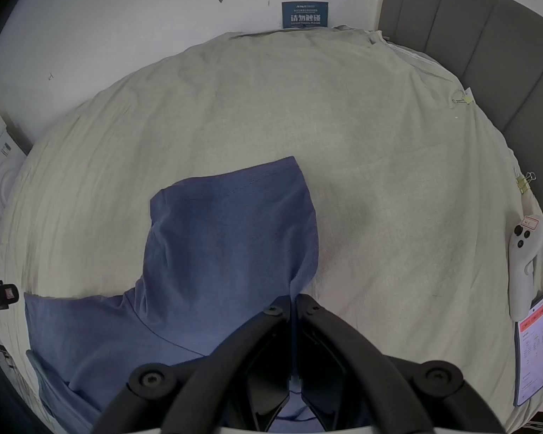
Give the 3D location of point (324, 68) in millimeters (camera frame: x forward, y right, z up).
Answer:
(294, 90, 277)

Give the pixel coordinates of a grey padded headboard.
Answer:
(530, 93)

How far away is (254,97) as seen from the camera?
271mm

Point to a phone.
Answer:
(532, 349)

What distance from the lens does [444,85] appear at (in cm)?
23.0

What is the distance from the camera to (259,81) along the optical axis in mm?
294

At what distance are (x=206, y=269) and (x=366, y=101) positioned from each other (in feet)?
0.96

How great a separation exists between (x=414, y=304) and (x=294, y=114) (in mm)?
259

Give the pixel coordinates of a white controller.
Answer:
[523, 268]

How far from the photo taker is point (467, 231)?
5.62 inches

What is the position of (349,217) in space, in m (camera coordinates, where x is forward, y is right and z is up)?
(0.175, 0.071, -0.001)

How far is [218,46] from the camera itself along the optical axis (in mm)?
456

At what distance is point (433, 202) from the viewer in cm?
16.4

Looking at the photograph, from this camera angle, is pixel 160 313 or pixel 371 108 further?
pixel 371 108

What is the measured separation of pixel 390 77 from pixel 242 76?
0.28 meters

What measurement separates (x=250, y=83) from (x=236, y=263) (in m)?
0.30

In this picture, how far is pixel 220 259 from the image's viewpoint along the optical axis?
0.521ft

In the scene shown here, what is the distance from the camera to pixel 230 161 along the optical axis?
0.22m

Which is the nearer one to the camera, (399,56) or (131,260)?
(131,260)

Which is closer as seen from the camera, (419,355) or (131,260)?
(419,355)

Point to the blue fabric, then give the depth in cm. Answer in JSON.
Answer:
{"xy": [229, 254], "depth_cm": 15.8}
